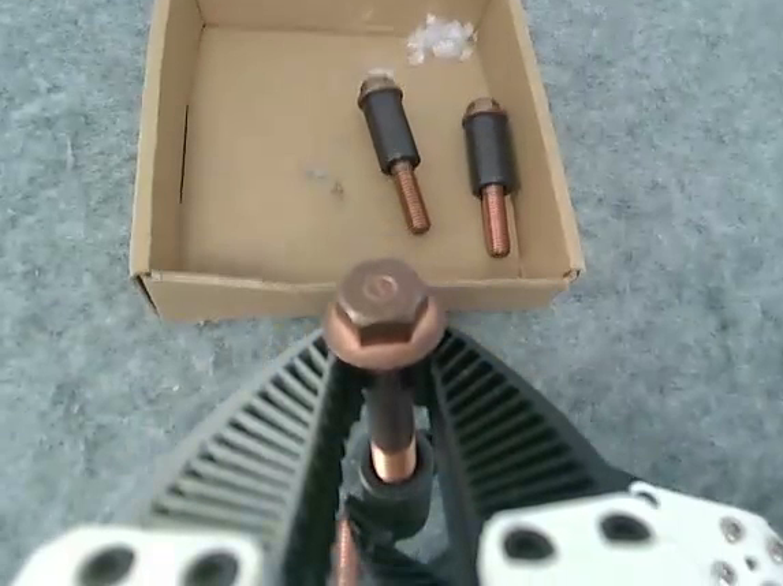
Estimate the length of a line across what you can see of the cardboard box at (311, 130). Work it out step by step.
True size ≈ 15.5 cm
Opposite edges: (140, 137), (551, 122)
Size in pixels = √((551 - 140)² + (137 - 122)²) = 411 px
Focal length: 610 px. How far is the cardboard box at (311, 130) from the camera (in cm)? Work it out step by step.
Depth = focal length · true size / size in pixels = 610 · 15.5 / 411 = 23.0 cm
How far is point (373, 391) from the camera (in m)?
0.115
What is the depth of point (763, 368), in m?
0.261
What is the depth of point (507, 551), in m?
0.074
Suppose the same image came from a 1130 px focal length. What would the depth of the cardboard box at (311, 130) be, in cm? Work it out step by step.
Depth = focal length · true size / size in pixels = 1130 · 15.5 / 411 = 42.6 cm
